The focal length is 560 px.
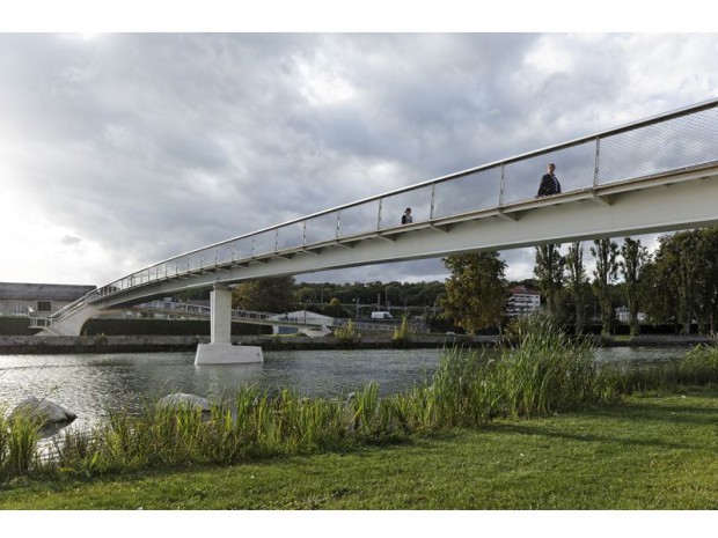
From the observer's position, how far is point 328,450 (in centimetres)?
767

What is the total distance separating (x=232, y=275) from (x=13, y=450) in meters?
29.5

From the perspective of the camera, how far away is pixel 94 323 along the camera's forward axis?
56.3m

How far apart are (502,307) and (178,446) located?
157ft

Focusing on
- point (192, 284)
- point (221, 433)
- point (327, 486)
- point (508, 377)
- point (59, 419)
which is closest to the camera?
point (327, 486)

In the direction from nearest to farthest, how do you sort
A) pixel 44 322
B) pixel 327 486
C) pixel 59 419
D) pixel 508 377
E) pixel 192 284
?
1. pixel 327 486
2. pixel 508 377
3. pixel 59 419
4. pixel 192 284
5. pixel 44 322

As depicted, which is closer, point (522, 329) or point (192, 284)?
point (522, 329)

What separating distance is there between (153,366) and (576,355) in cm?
2440

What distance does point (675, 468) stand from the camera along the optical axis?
619 centimetres

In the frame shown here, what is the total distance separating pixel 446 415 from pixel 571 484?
407 cm

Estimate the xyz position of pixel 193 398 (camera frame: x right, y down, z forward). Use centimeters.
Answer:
(-373, 293, 1266)

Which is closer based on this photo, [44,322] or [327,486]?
[327,486]

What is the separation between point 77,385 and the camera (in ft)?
69.7

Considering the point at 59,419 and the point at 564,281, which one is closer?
the point at 59,419

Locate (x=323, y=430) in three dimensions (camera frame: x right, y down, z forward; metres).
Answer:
(-0.53, 2.41, 8.34)

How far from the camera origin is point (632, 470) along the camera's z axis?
20.0ft

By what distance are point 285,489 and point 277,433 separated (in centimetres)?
257

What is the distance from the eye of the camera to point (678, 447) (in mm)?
7348

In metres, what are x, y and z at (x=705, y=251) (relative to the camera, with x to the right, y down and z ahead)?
(34.74, -1.74, 56.16)

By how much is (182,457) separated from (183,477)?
933mm

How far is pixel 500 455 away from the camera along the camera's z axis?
23.1 ft

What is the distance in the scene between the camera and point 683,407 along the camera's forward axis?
11.0 metres

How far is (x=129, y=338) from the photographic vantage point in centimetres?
4300
